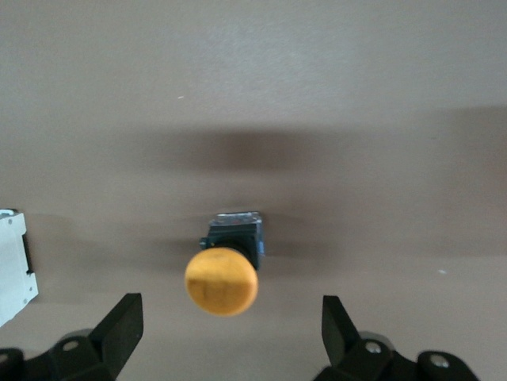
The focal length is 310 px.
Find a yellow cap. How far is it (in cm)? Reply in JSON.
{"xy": [220, 277], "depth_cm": 15.8}
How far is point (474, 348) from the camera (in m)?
0.256
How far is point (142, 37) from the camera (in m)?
0.201
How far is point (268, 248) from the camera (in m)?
0.237
